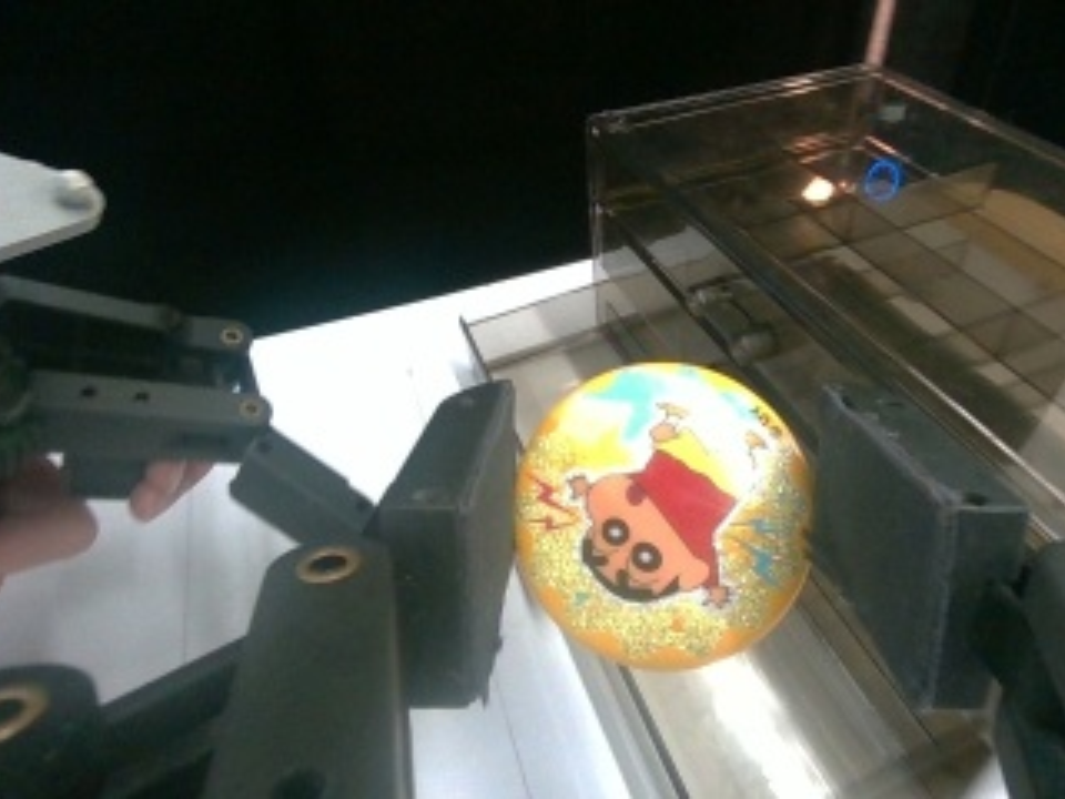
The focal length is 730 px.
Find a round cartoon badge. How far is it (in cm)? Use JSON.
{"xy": [660, 474], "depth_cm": 8.5}
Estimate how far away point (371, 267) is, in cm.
84.6
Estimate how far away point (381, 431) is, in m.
0.302
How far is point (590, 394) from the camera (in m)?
0.088
